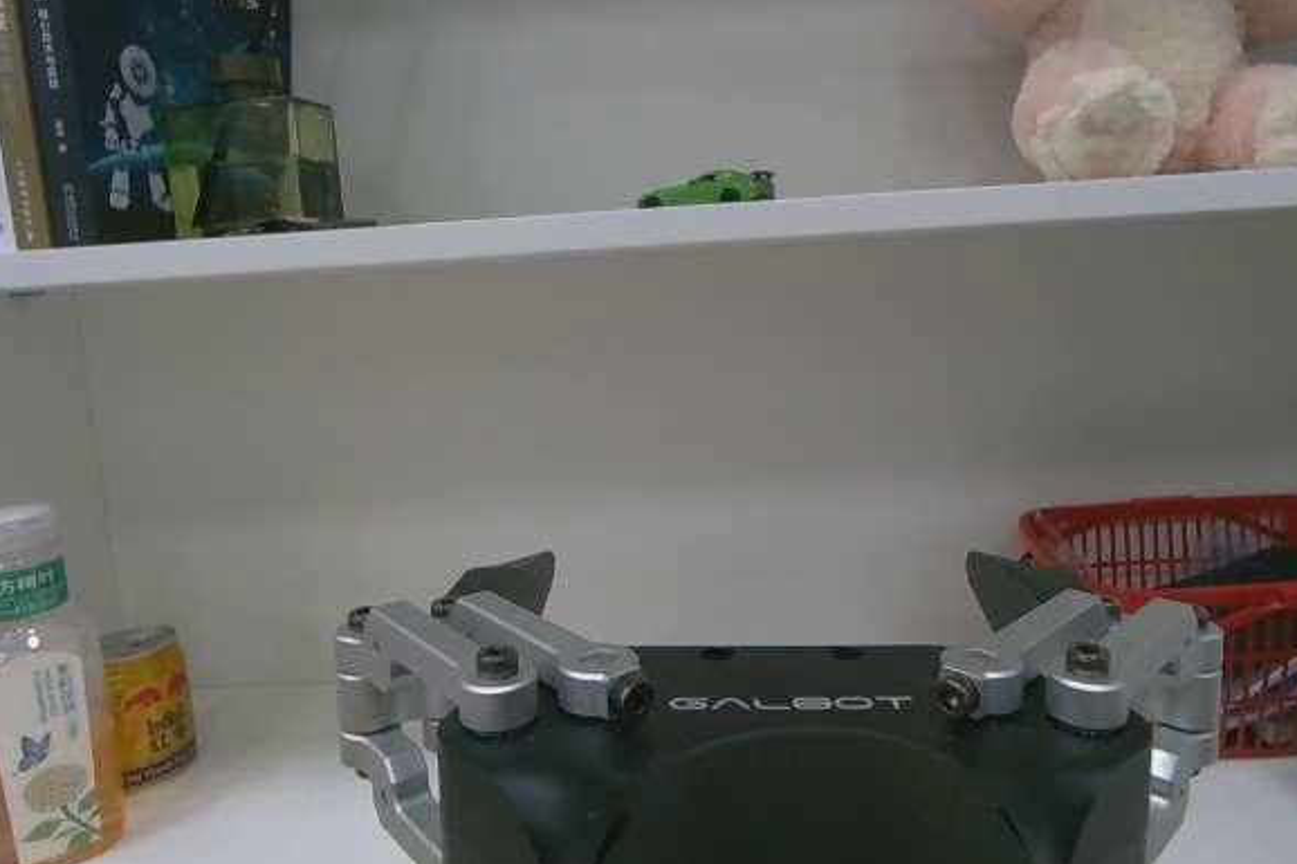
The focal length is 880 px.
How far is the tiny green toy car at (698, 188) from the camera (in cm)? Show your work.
Real span ≈ 7.0 cm
Edges: (653, 191), (771, 184)
Span in pixels = √((771 − 653)² + (191 − 184)²) = 118 px
Distance from the camera = focal length × real span ÷ span in pixels = 880 × 7.0 ÷ 118 = 52.2 cm
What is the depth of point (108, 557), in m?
0.700
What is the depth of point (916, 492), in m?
0.681
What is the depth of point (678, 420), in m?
0.679
